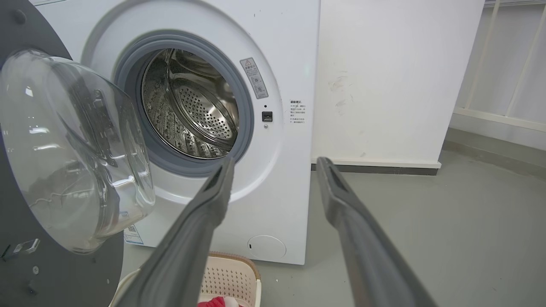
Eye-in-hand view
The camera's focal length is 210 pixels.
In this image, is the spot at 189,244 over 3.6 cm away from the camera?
yes
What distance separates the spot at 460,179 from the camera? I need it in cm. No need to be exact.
approx. 104 cm
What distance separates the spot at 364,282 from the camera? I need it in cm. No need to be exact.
approx. 6 cm
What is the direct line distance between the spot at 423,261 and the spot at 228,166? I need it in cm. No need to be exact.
approx. 83 cm
